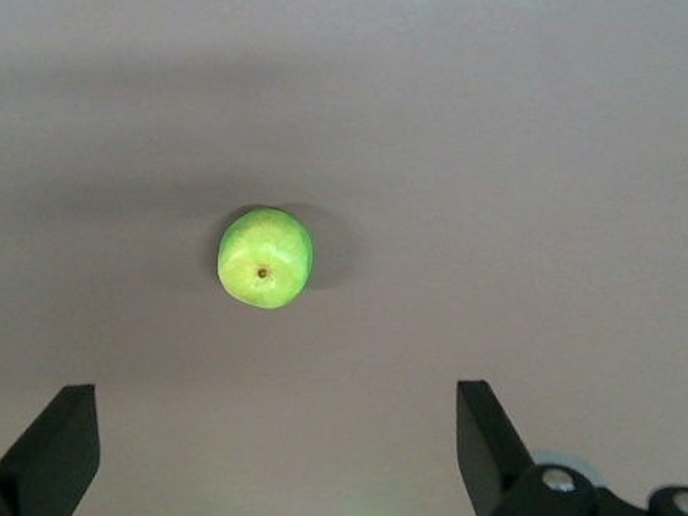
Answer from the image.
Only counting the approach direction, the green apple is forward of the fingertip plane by 31.9 centimetres.
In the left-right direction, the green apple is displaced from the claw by 2.6 centimetres to the left.
